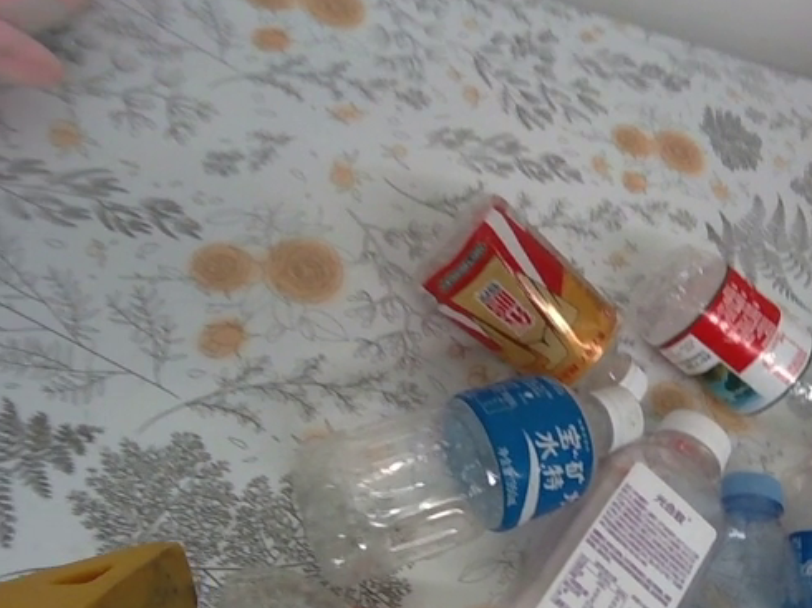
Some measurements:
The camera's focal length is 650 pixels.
Are the jaws located left of the white-labelled bottle at (627, 579) in this frame?
yes

If you start at the red-labelled bottle at (519, 297) and move toward the white-labelled bottle at (627, 579) in the picture, do you go down or up?
down

If the gripper moves 7.9 inches straight forward, do its fingertips undershoot the position level with the white-labelled bottle at (627, 579)?
no

Quick check: if the gripper pushes 6 inches straight ahead, do the fingertips stop short of the red-labelled bottle at (519, 297)?
yes

